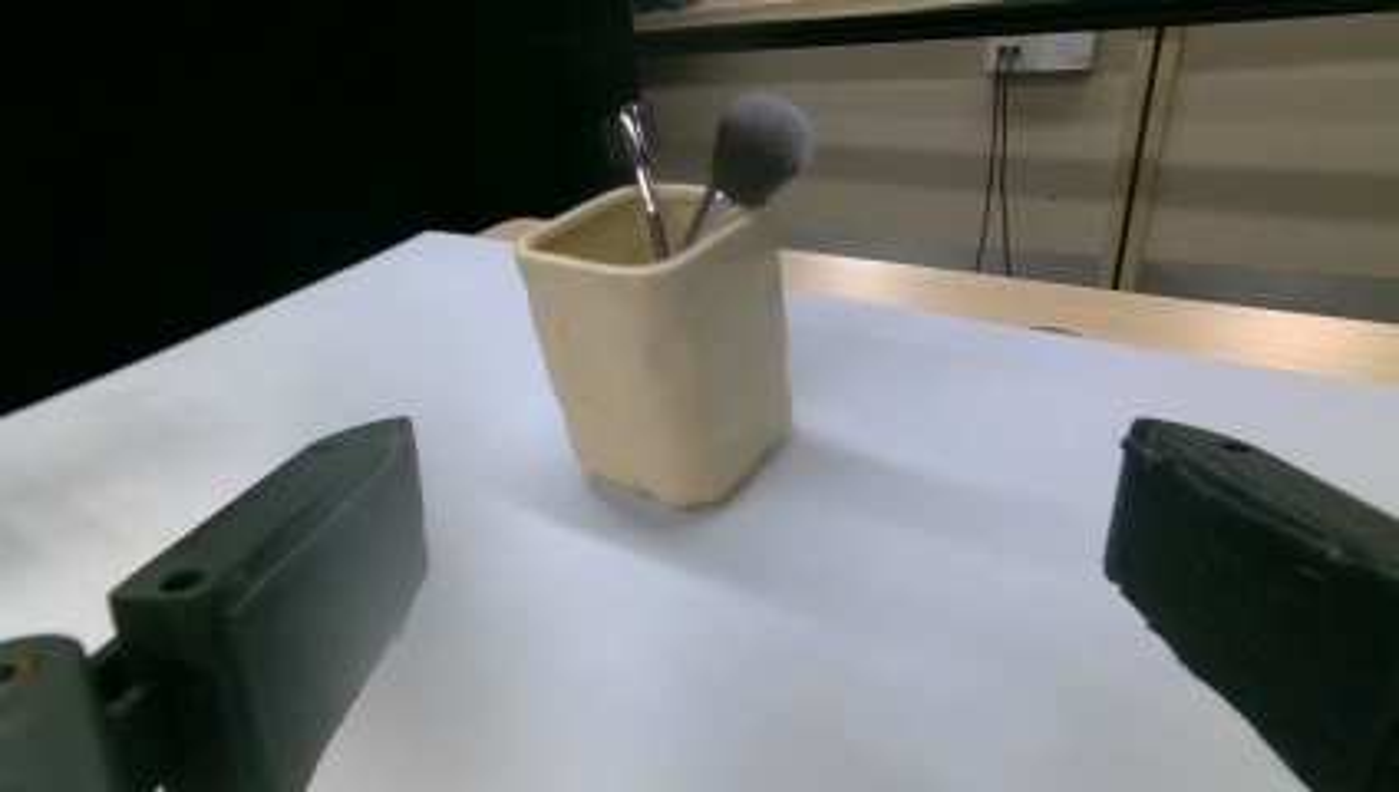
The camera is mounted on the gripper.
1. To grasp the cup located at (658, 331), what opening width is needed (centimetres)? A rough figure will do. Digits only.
10
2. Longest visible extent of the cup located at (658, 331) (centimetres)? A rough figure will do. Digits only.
14
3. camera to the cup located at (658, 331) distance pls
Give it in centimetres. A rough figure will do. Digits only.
24
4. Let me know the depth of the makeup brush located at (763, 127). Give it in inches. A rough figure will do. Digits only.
10
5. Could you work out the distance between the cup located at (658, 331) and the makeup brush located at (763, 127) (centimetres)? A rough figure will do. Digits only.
8
